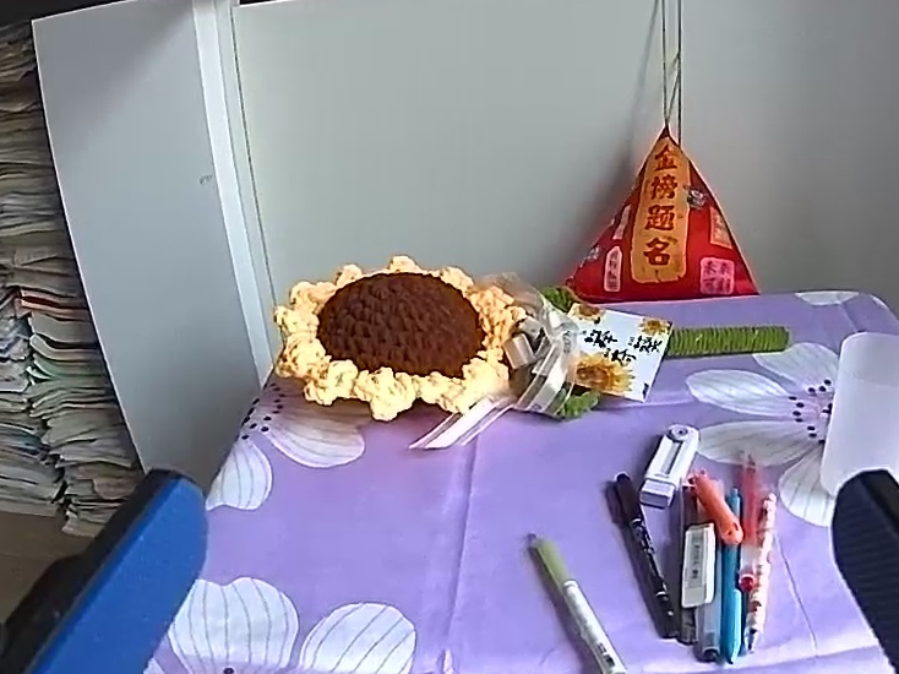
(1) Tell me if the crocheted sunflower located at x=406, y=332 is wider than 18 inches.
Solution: no
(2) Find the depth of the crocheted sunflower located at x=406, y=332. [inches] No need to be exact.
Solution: 22 inches
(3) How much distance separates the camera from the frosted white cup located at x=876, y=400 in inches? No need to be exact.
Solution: 16 inches
